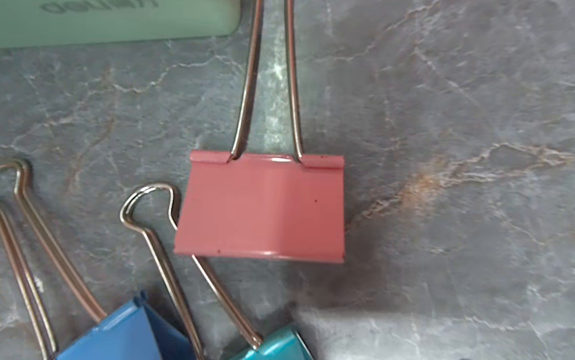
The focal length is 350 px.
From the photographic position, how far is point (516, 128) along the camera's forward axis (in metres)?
0.120

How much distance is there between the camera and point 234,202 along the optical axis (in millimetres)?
110

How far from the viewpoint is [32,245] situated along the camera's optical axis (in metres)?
0.133

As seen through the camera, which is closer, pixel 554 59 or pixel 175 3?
pixel 175 3

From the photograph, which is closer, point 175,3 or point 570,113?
point 175,3

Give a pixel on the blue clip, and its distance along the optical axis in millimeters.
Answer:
(102, 347), 117 millimeters

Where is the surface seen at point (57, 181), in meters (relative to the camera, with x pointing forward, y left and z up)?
(0.131, 0.083, -0.001)

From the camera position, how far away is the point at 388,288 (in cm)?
12.6

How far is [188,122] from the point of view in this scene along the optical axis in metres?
0.127

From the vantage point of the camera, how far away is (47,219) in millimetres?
132

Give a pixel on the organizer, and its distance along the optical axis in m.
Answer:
(15, 13), 0.100 m

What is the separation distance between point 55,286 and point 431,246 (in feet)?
0.452

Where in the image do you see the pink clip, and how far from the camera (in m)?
(261, 205), 0.110 m

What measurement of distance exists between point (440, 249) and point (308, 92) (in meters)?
0.070

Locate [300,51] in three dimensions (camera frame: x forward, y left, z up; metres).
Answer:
(0.123, -0.005, 0.042)

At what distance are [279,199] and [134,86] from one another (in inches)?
2.58

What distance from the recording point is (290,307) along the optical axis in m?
0.129

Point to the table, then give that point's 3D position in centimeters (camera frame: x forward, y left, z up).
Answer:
[562,139], at (11.9, -9.5, 1.3)

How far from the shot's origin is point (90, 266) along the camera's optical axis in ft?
0.434

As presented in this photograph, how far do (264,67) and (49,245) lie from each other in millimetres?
99

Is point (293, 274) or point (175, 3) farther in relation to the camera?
point (293, 274)
